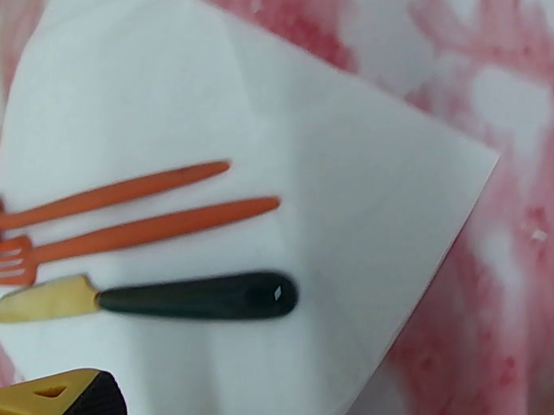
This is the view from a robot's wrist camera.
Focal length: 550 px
- sideways alignment to the knife at (191, 296): Left 3.7 centimetres
- fingertip plane to the knife at (191, 296): 5.7 centimetres
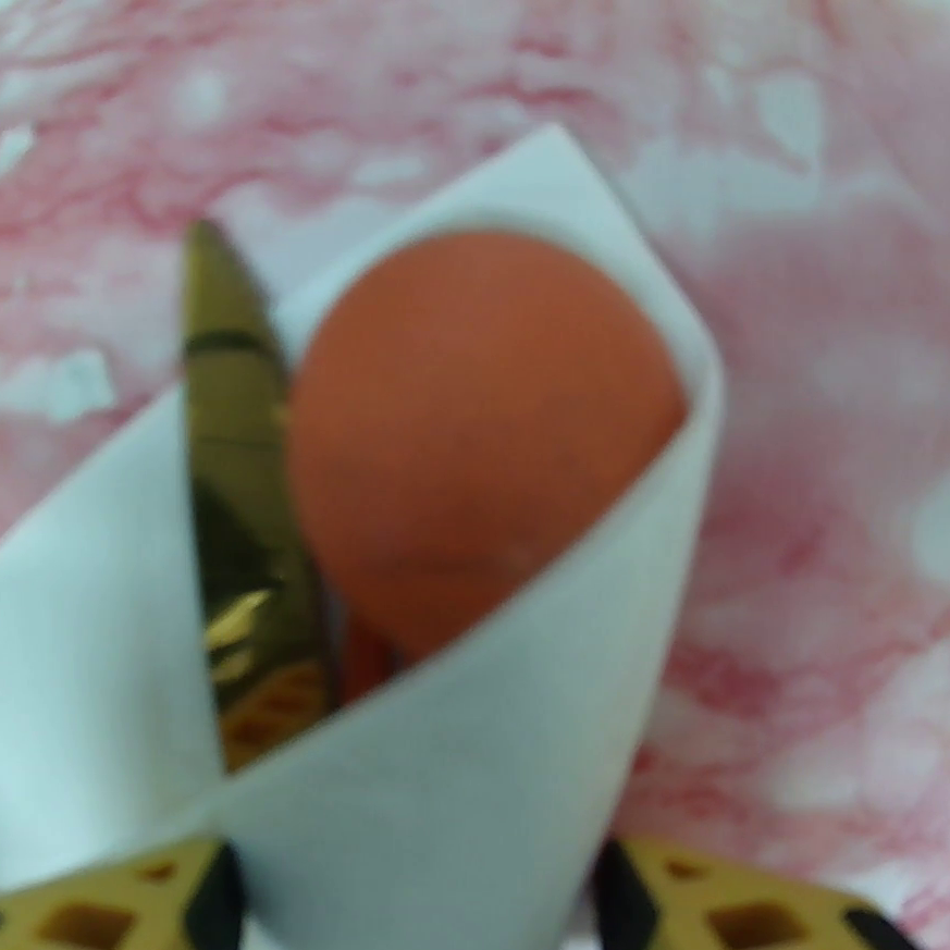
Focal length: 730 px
- sideways alignment to the knife at (236, 467): Left 2.3 centimetres
- fingertip plane to the knife at (236, 467): 1.6 centimetres
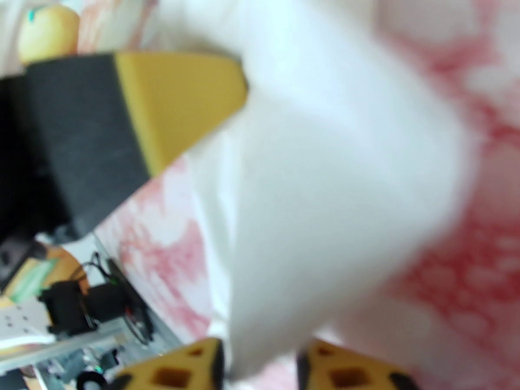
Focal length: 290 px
- sideways alignment to the napkin at (326, 174): Right 1.6 centimetres
- fingertip plane to the napkin at (326, 174): 1.7 centimetres
